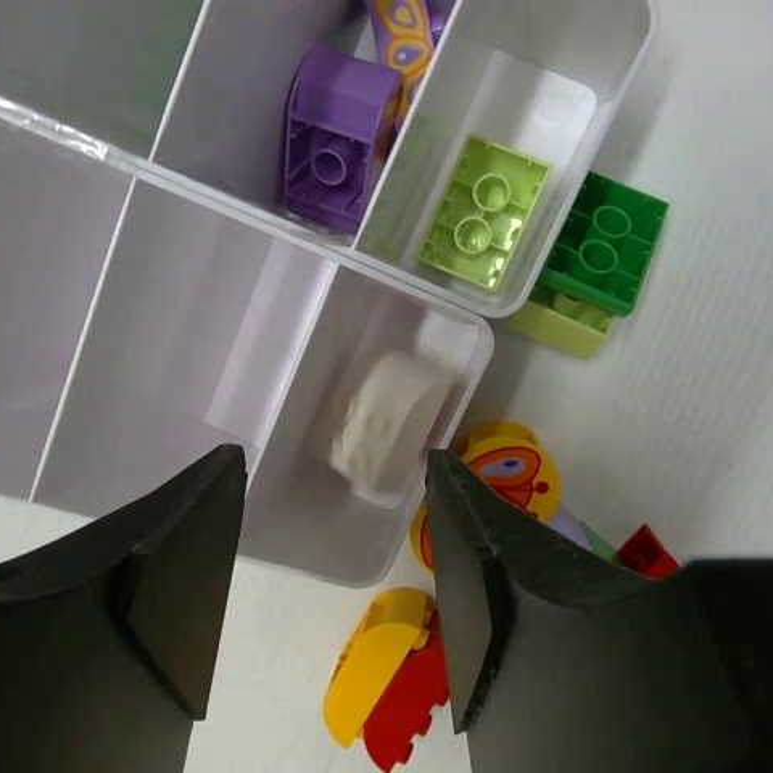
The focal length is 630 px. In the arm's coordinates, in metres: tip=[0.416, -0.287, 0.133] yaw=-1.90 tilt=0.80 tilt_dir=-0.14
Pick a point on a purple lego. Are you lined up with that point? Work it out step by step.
Purple lego: pixel (343, 97)
Spot straight below the gripper: (378, 420)
Error right in the image: about -0.011 m
Error up in the image: about 0.106 m
Image right, in the arm's axes = (cos(yaw), sin(yaw)) = (cos(-1.90), sin(-1.90)) = (-0.323, -0.946)
Image up, in the arm's axes = (-sin(yaw), cos(yaw)) = (0.946, -0.323)
Move = error right * image right + error up * image up = -0.011 * (-0.323, -0.946) + 0.106 * (0.946, -0.323) = (0.104, -0.024) m
Goal = tip + move = (0.416, -0.287) + (0.104, -0.024) = (0.520, -0.311) m
Length of the move = sqrt(0.104^2 + (-0.024)^2) = 0.107 m
Lined up (within 0.02 m)? 0.107 >= 0.02, so no
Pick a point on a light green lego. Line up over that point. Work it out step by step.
Light green lego: pixel (493, 189)
Spot straight below the gripper: (378, 420)
Error right in the image: about 0.038 m
Error up in the image: about 0.082 m
Image right, in the arm's axes = (cos(yaw), sin(yaw)) = (cos(-1.90), sin(-1.90)) = (-0.323, -0.946)
Image up, in the arm's axes = (-sin(yaw), cos(yaw)) = (0.946, -0.323)
Move = error right * image right + error up * image up = 0.038 * (-0.323, -0.946) + 0.082 * (0.946, -0.323) = (0.065, -0.062) m
Goal = tip + move = (0.416, -0.287) + (0.065, -0.062) = (0.481, -0.349) m
Length of the move = sqrt(0.065^2 + (-0.062)^2) = 0.090 m
Lined up to begin with (within 0.02 m)? 0.090 >= 0.02, so no
